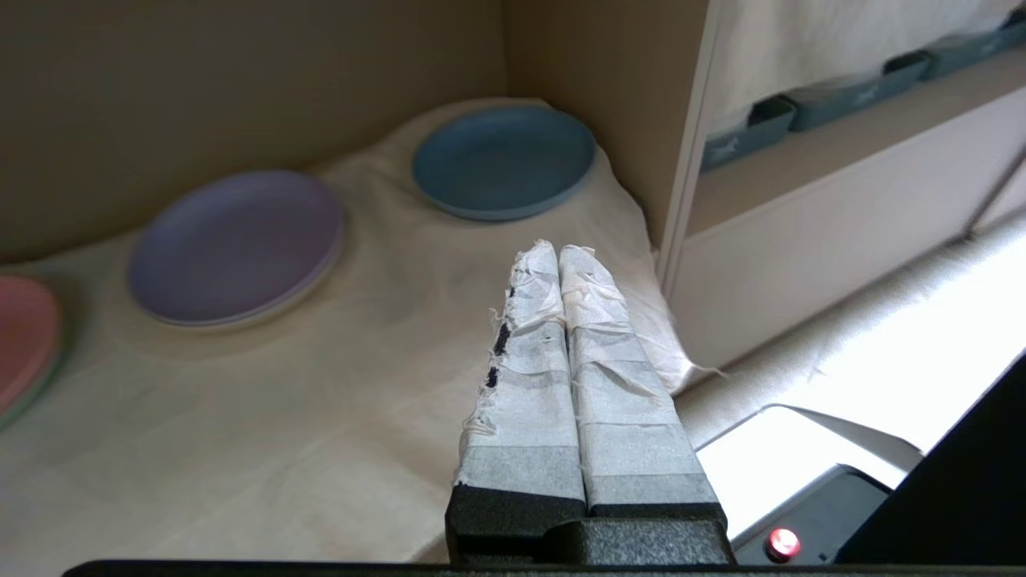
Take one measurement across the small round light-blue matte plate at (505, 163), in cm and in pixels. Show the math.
Actual span ≈ 19.3 cm
Edges: (412, 175), (596, 152)
Apparent span = √((596 − 412)² + (175 − 152)²) = 185 px
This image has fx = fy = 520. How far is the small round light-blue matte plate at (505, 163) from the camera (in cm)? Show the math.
Distance from the camera = focal length × actual span / apparent span = 520 × 19.3 / 185 = 54.2 cm
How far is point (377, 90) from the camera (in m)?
0.63
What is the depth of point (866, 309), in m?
0.93
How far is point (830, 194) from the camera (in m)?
0.65
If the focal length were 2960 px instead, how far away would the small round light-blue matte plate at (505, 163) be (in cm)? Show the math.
Distance from the camera = focal length × actual span / apparent span = 2960 × 19.3 / 185 = 308.8 cm
